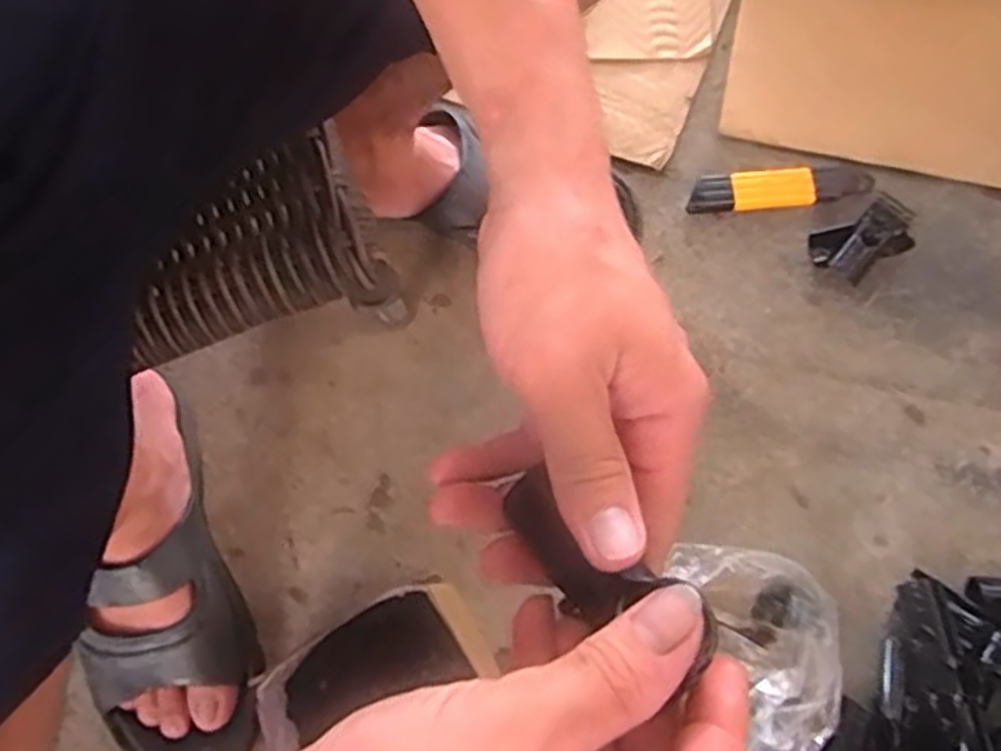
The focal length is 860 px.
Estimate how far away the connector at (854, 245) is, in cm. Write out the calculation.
Opposite edges: (814, 268), (910, 210)
Real span: about 9.1 cm
Apparent span = sqrt((910 - 814)^2 + (268 - 210)^2) = 112 px
Distance from the camera = focal length * real span / apparent span = 860 * 9.1 / 112 = 69.9 cm
